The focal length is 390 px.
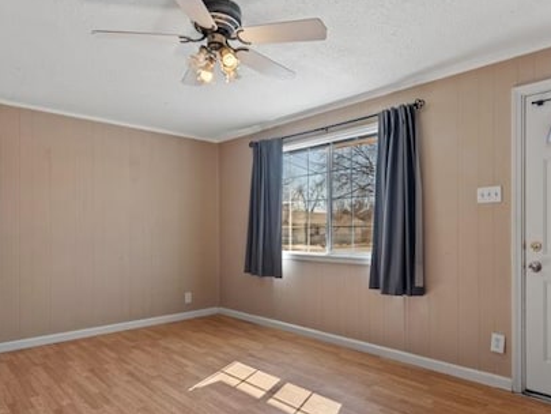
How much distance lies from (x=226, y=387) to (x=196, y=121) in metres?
3.01

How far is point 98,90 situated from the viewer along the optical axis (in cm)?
367

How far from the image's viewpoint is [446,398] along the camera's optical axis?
263cm

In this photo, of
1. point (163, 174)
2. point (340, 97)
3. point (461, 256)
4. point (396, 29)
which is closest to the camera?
point (396, 29)

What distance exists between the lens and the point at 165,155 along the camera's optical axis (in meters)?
5.09

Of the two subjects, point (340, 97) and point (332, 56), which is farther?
point (340, 97)

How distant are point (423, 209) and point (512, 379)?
4.67 ft

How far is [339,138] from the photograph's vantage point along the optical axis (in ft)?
13.6

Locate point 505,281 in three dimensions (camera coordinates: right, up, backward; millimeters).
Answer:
(1681, -547, -2834)

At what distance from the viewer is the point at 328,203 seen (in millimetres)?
4238

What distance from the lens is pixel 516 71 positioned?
2863 mm

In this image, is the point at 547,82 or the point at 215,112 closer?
the point at 547,82

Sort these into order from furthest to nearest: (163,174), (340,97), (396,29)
(163,174), (340,97), (396,29)

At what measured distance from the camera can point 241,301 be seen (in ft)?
16.8

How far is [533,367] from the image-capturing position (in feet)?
8.76

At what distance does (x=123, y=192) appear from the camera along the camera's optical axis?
4718 mm

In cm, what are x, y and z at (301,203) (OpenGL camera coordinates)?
(30, 3, -456)

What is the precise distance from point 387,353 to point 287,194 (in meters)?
2.10

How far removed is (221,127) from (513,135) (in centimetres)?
323

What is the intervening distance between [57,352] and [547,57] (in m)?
4.76

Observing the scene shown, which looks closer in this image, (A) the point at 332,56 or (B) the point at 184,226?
(A) the point at 332,56

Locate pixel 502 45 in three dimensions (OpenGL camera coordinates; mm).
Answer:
(1569, 1105, -2768)

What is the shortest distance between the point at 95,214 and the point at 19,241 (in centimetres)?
79
